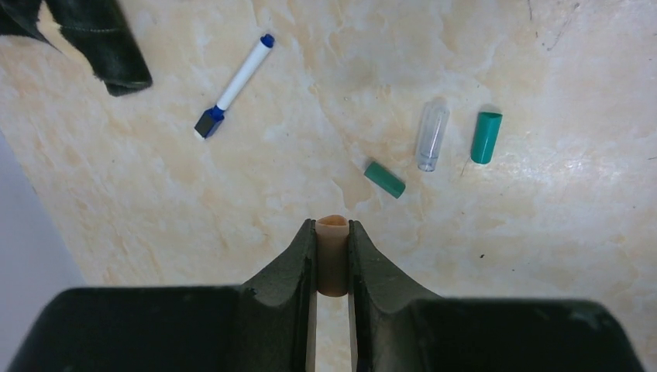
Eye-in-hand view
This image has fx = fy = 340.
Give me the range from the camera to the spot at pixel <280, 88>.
0.25 meters
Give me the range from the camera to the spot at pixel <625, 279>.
0.22 meters
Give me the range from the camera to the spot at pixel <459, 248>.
0.25 meters
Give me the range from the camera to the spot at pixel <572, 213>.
0.21 meters
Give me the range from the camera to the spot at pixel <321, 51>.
0.22 meters
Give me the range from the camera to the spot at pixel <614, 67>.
0.17 meters
